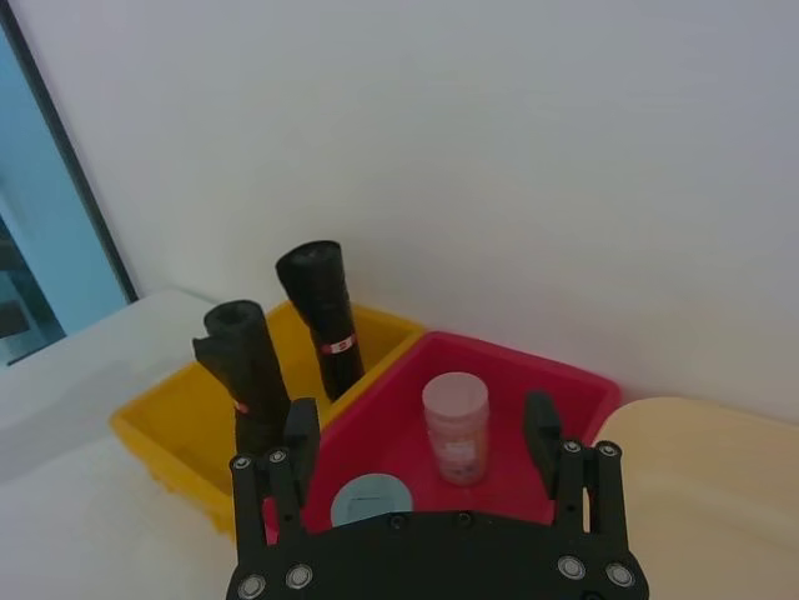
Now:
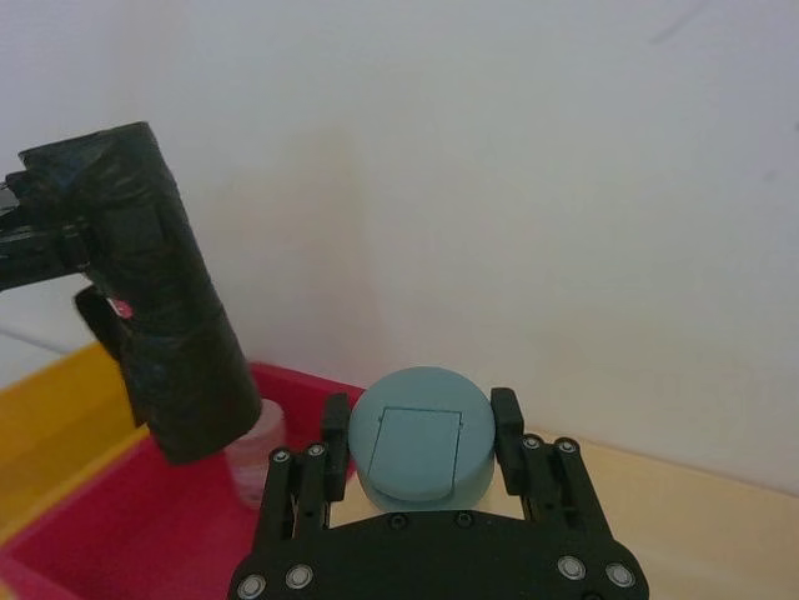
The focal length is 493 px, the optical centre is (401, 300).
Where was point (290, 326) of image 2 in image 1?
[481, 294]
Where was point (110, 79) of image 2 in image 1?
[297, 39]
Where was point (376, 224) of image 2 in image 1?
[602, 180]
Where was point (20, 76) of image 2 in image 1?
[209, 48]
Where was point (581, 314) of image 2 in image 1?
out of view
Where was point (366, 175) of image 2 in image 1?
[596, 123]
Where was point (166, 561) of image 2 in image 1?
hidden
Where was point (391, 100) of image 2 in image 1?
[642, 27]
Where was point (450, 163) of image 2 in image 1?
[718, 100]
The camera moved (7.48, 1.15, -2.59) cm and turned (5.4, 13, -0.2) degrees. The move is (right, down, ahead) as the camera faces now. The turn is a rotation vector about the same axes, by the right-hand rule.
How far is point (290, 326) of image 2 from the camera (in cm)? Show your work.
In image 1: (481, 294)
Lens distortion: small
With the camera's turn undone = (481, 294) rotated by (-5.4, -13, 0.2) degrees = (368, 341)
Shift in x = 368 - 290 = 78 px
Pixels from centre = 368 - 401 = -33 px
Depth = (focal length * move right - pixels from centre * move ahead) / shift = (493 * 7.48 - (-33) * (-2.59)) / 78 = (3687.64 - 85.47) / 78 = 3602.17 / 78 = 46.2 cm
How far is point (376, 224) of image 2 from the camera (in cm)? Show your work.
In image 1: (602, 180)
Lens distortion: small
With the camera's turn undone = (602, 180) rotated by (-5.4, -13, 0.2) degrees = (479, 235)
Shift in x = 479 - 376 = 103 px
Pixels from centre = 479 - 401 = 78 px
Depth = (focal length * move right - pixels from centre * move ahead) / shift = (493 * 7.48 - 78 * (-2.59)) / 103 = (3687.64 - (-202.02)) / 103 = 3889.66 / 103 = 37.8 cm
